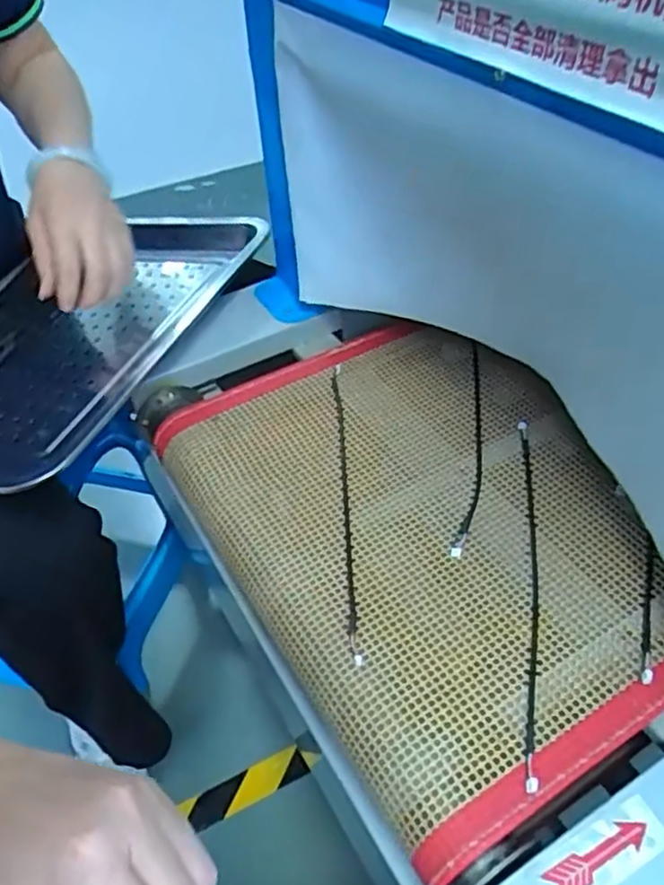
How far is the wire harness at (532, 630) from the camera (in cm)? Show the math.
Edges: (527, 425), (534, 795)
Actual span ≈ 24.8 cm
Span in pixels = √((534 - 527)² + (795 - 425)²) = 370 px
Focal length ≈ 700 px
Depth = focal length × actual span / span in pixels = 700 × 24.8 / 370 = 46.9 cm
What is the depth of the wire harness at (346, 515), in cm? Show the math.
Edges: (333, 368), (356, 666)
Actual span ≈ 22.5 cm
Span in pixels = √((356 - 333)² + (666 - 368)²) = 299 px
Depth = focal length × actual span / span in pixels = 700 × 22.5 / 299 = 52.7 cm
